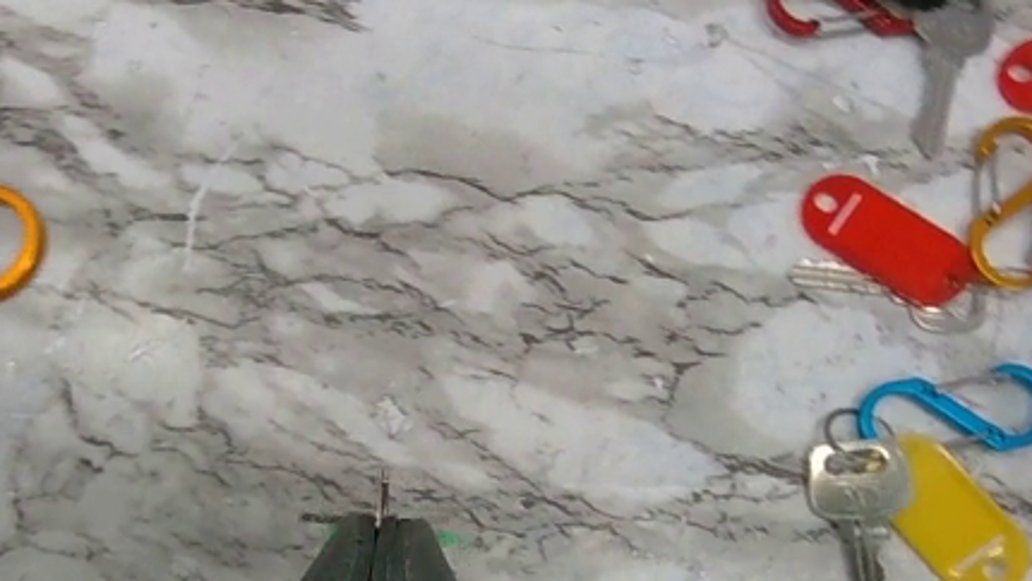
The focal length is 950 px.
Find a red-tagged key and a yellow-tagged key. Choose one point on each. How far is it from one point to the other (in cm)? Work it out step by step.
Red-tagged key: pixel (855, 219), depth ≈ 25.8 cm
Yellow-tagged key: pixel (966, 538), depth ≈ 23.9 cm
Gap across the image ≈ 8.7 cm
Depth gap = 25.8 − 23.9 = 1.9 cm
Total distance = √(gap across the image² + depth gap²) = √(8.7² + 1.9²) = 8.9 cm
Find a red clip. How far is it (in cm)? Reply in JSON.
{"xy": [865, 10], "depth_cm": 26.8}
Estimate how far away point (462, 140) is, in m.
0.27
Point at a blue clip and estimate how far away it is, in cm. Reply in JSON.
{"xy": [930, 394], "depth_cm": 24.7}
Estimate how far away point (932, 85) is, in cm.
26.6
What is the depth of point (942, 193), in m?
0.26
